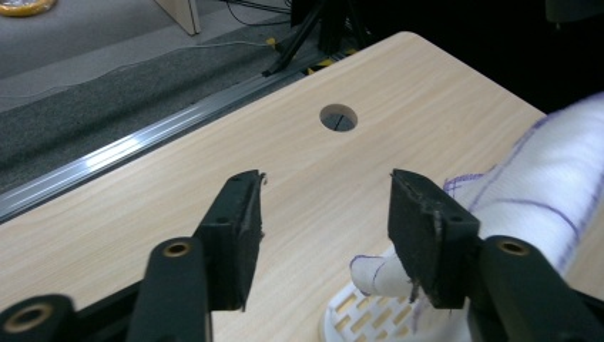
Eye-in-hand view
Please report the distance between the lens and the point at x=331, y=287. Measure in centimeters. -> 27.7
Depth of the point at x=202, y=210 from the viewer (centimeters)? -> 30.7
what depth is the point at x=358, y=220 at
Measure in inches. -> 12.5
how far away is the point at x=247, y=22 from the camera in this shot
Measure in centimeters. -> 157.9
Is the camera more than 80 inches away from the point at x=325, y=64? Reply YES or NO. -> NO
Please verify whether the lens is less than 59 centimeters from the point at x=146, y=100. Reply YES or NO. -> NO
